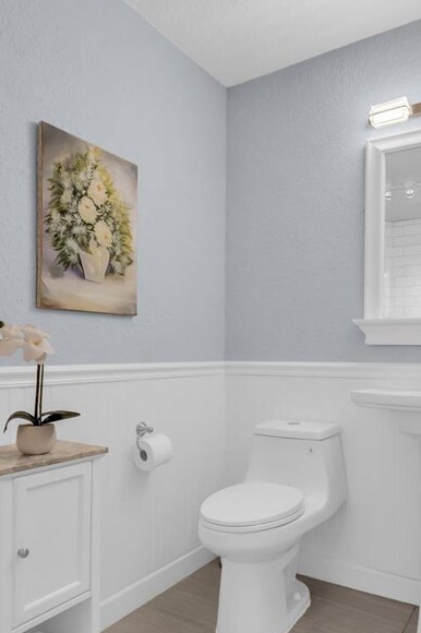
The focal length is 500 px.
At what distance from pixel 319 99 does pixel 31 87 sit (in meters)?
1.34

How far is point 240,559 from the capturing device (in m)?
1.68

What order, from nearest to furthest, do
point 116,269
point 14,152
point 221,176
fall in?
point 14,152 < point 116,269 < point 221,176

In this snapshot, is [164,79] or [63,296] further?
[164,79]

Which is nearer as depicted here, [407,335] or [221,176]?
[407,335]

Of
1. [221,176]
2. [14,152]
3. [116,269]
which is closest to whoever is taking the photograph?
[14,152]

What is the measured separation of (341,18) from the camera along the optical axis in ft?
7.29

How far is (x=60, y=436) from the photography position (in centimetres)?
177

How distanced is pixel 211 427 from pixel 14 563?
1368 mm

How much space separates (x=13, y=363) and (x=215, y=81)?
1.84 metres

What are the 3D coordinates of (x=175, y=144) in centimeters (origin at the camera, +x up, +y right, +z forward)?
(78, -16, 238)

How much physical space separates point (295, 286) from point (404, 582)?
141 centimetres

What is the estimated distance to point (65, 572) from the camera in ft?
4.63

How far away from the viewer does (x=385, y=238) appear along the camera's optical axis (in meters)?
2.22

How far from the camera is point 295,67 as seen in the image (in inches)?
100

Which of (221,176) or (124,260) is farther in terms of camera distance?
(221,176)

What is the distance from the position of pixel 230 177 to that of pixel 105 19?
944 millimetres

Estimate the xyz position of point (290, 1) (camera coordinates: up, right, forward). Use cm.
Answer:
(126, 33, 213)

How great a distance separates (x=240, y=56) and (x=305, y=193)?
72 cm

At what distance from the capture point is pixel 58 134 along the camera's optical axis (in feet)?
5.96

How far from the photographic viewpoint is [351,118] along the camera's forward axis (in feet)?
7.71

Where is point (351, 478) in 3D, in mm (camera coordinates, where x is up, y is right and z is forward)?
(-740, 644, 2226)

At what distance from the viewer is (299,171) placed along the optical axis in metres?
2.49
